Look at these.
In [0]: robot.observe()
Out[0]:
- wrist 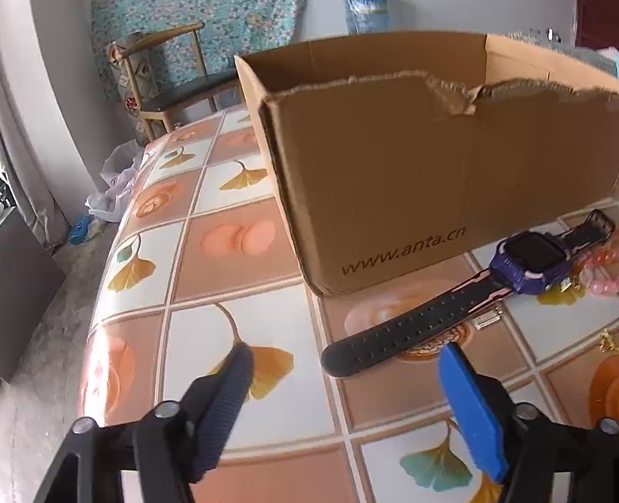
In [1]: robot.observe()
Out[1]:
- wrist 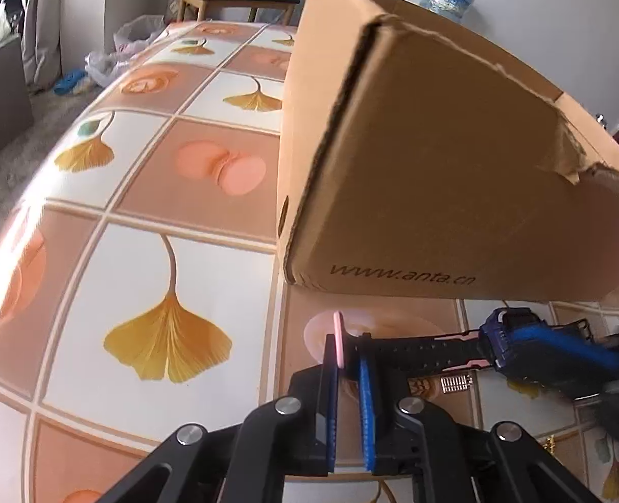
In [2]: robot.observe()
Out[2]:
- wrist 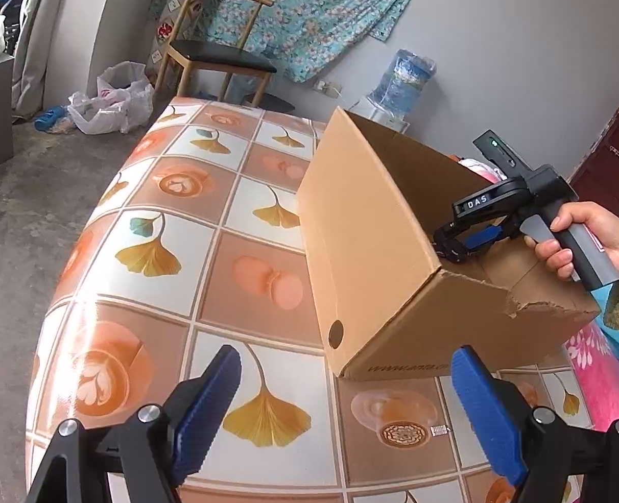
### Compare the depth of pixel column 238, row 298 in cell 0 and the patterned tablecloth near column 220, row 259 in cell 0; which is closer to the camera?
Closer: pixel column 238, row 298 in cell 0

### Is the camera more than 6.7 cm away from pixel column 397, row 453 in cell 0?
Yes.

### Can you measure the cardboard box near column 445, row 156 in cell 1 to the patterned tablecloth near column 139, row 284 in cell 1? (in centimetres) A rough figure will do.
About 13 cm apart.

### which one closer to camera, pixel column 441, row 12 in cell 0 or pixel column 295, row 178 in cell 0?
Pixel column 295, row 178 in cell 0, it seems.

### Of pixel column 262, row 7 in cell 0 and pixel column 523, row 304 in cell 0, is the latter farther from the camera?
No.

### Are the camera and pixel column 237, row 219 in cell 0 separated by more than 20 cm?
Yes.

